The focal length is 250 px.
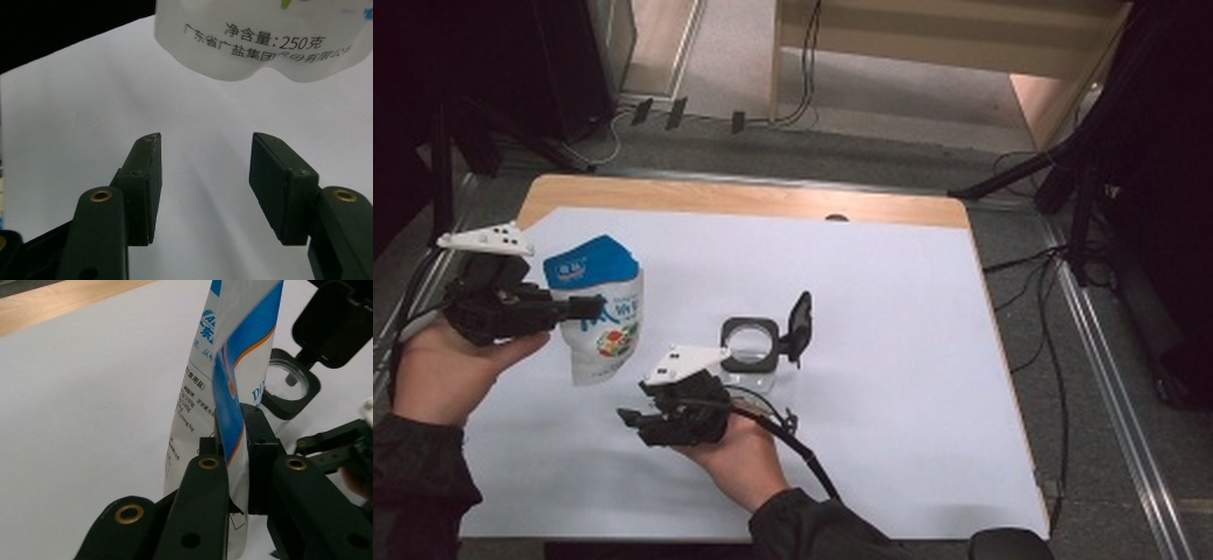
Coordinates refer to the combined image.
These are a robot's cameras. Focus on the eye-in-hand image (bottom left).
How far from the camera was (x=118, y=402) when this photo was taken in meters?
0.32

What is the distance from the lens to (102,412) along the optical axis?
1.005 ft

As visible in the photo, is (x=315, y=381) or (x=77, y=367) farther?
(x=77, y=367)

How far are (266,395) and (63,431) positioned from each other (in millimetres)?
220

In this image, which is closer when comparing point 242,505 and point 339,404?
point 242,505

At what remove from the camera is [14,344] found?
336mm

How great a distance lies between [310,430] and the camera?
33.7 centimetres

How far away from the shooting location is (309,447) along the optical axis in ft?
0.73

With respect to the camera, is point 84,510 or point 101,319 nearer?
point 84,510

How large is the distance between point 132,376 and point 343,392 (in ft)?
1.06

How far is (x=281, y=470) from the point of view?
0.07 metres

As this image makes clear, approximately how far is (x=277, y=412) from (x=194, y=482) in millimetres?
206

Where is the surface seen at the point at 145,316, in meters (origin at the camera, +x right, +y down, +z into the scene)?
(-0.063, -0.159, 0.397)

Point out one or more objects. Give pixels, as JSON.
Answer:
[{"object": "pouch", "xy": [228, 367]}]

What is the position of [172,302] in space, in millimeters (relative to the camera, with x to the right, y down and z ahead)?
(-24, -195, 423)

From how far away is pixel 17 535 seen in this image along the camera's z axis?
9.25 inches

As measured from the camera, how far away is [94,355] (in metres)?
0.35

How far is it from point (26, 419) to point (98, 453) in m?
0.09
